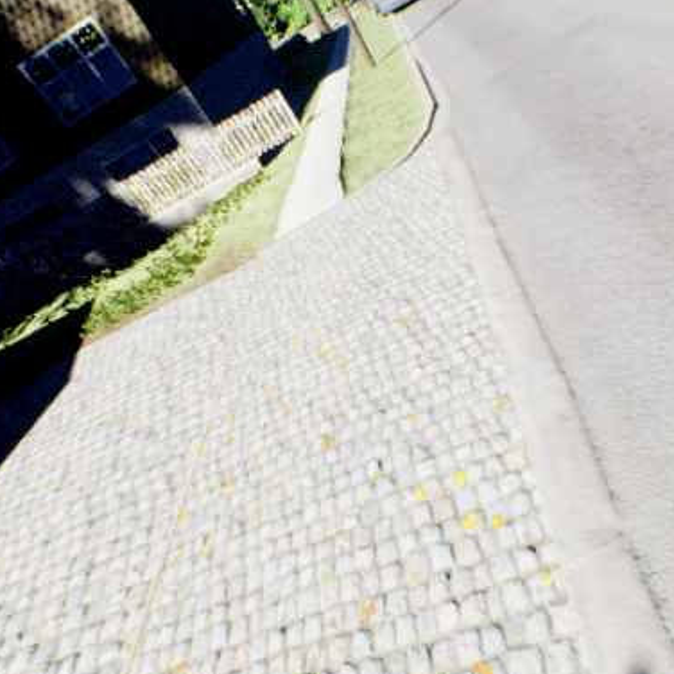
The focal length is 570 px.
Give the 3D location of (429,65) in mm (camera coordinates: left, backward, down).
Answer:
(-2418, -14310, -7092)

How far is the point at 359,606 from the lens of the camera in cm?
361

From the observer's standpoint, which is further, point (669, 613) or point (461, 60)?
point (461, 60)

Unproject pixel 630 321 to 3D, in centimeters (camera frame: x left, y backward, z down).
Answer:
(-220, -414, -12)

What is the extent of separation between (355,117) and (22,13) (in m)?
10.8

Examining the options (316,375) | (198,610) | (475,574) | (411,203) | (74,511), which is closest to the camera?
(475,574)

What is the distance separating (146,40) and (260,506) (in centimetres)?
1654

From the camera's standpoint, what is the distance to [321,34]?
37204 mm

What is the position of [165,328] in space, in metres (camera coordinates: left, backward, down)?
(2.73, -9.51, -0.17)

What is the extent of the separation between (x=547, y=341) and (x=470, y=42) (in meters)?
12.2

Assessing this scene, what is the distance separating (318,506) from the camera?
14.6 feet

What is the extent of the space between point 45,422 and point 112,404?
1.58 metres

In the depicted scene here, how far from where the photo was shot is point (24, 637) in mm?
5386

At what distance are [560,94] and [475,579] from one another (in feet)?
24.4

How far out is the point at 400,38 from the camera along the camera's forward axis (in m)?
19.3

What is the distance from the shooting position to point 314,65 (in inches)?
1185

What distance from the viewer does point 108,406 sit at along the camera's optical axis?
8.33 m

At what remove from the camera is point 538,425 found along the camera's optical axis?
3.90 metres

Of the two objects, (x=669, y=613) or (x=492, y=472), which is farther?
(x=492, y=472)

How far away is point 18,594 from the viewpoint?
5.95 m

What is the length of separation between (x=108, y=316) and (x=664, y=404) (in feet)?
34.6

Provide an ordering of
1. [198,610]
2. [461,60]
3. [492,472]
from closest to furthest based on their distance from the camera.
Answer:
[492,472], [198,610], [461,60]
